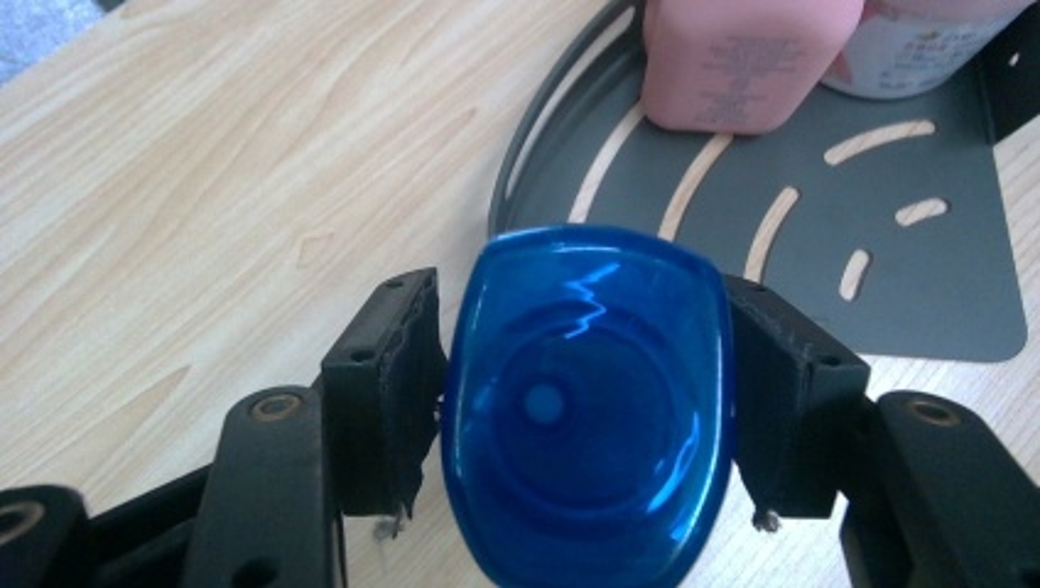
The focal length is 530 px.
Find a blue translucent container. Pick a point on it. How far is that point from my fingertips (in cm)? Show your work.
Where the fingertips would meet: pixel (565, 329), depth ~ 11.4 cm
Blue translucent container: pixel (587, 422), depth ~ 8.4 cm
Ahead = object depth - fingertip depth = 8.4 - 11.4 = -3.0 cm
Right of the fingertips ~ 0.1 cm
Down from the fingertips ~ 1.3 cm
Distance = sqrt(ahead**2 + right**2 + down**2) = sqrt((-3.0)**2 + 0.1**2 + 1.3**2) = 3.3 cm
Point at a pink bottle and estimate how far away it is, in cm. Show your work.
Pixel: (741, 55)
Edge pixels: (648, 67), (825, 67)
Size in the image = 825 - 648 = 177 px
Actual size ~ 6.5 cm
Depth = focal length * actual size / size in the image = 530 * 6.5 / 177 = 19.5 cm
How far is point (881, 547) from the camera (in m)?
0.067
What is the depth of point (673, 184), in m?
0.245
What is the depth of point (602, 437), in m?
0.083
